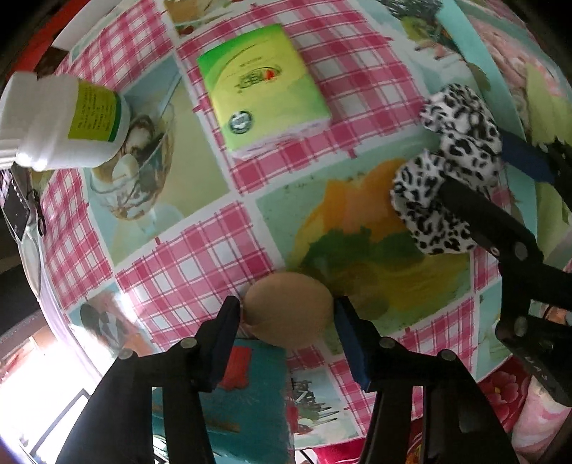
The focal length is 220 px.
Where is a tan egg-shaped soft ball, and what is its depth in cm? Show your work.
Position in the image: (286, 309)
Edge pixels: (244, 298), (330, 321)
Span in pixels = √((330 − 244)² + (321 − 298)²) = 89 px
True span ≈ 4.8 cm
Distance from the camera = focal length × true span ÷ span in pixels = 220 × 4.8 ÷ 89 = 11.9 cm
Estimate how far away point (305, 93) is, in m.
0.075
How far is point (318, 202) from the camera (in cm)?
10.7
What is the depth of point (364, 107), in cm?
9.3
